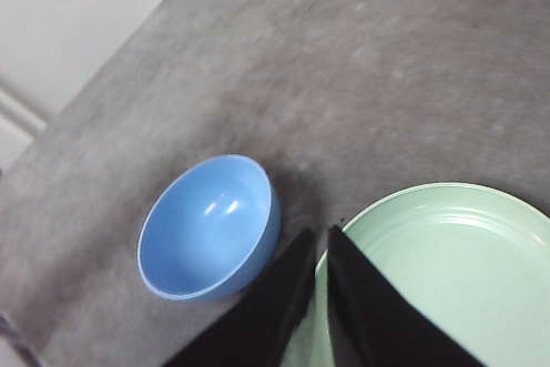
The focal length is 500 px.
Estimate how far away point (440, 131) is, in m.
0.447
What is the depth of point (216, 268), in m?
0.461
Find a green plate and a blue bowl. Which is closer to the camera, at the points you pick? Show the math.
Green plate: at (481, 263), depth ≈ 35.9 cm
Blue bowl: at (207, 241), depth ≈ 48.6 cm
Comparison: 35.9 < 48.6
Answer: green plate
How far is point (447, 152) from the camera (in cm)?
43.0
